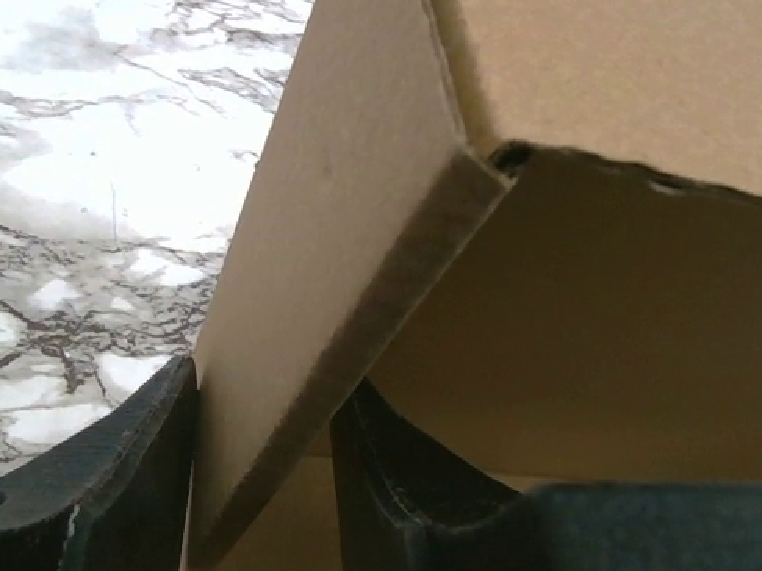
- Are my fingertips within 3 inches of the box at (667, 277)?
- nope
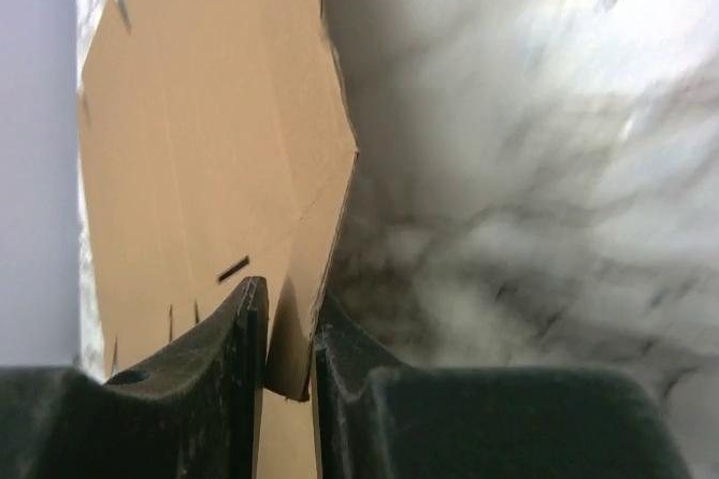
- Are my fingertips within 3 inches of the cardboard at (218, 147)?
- nope
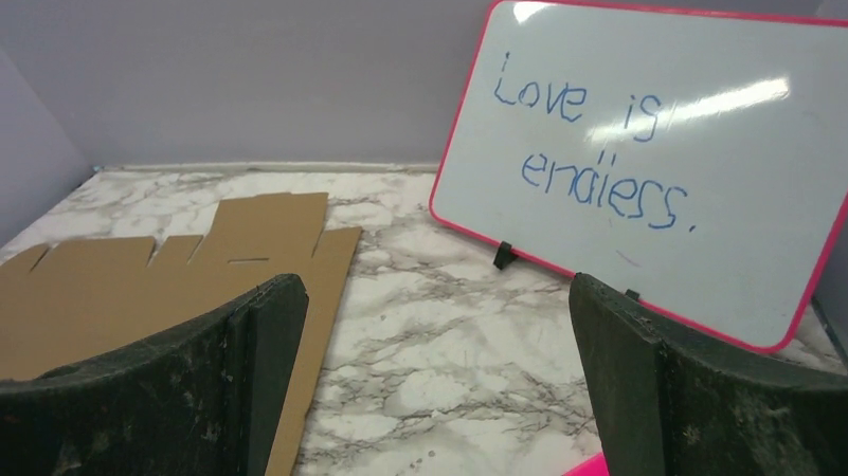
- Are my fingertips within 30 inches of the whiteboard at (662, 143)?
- yep
